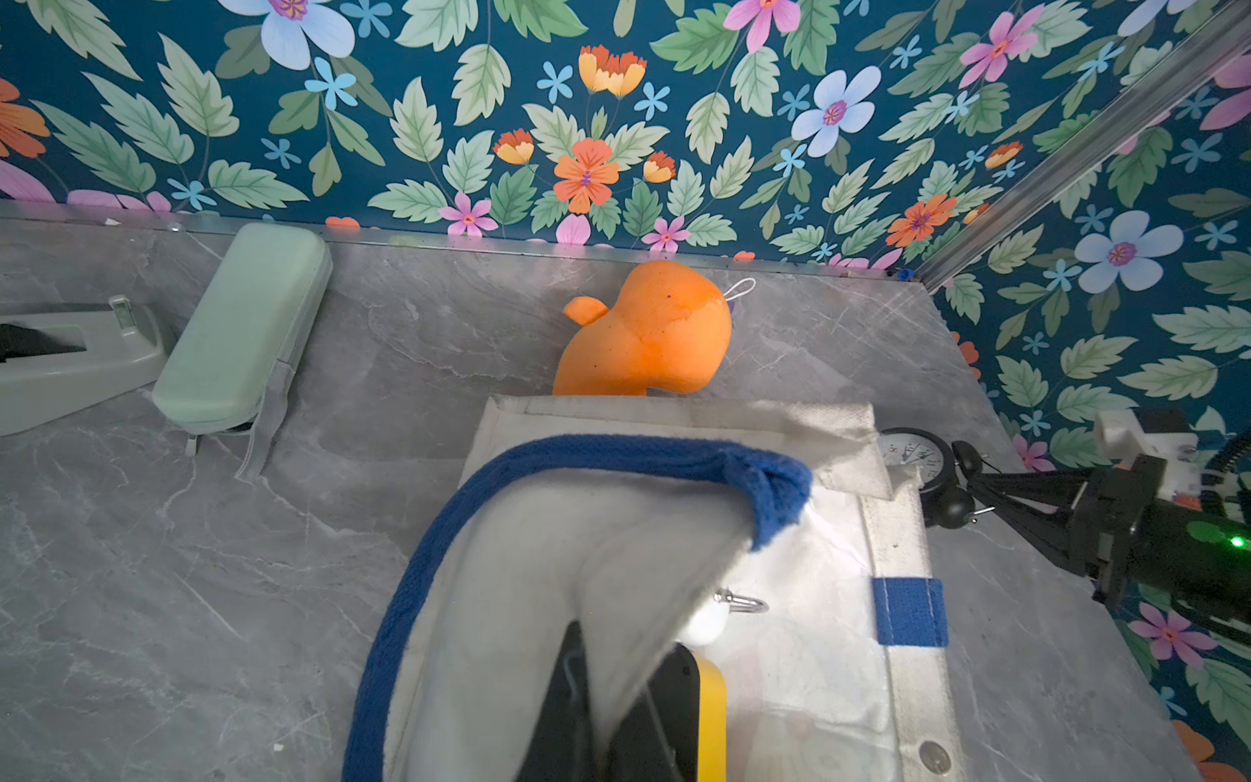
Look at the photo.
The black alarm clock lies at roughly 421 mm from the camera.
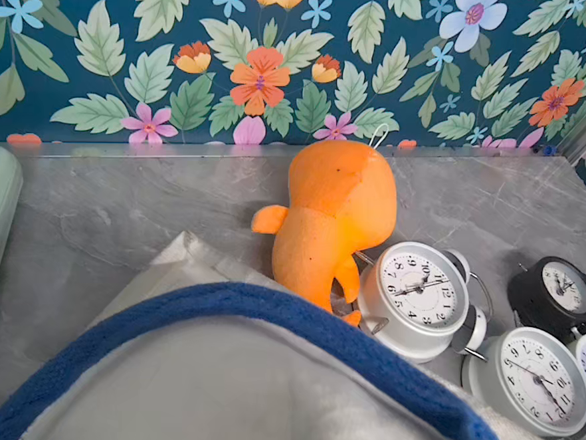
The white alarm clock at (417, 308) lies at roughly 445 mm from the camera.
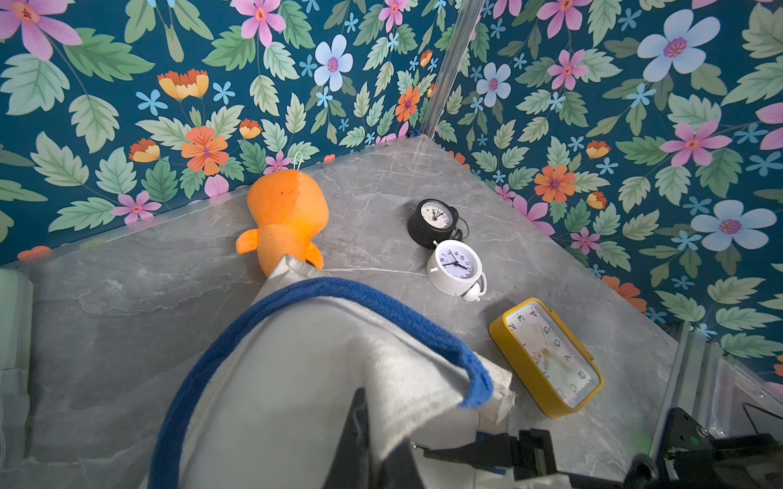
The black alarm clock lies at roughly 503 mm from the camera.
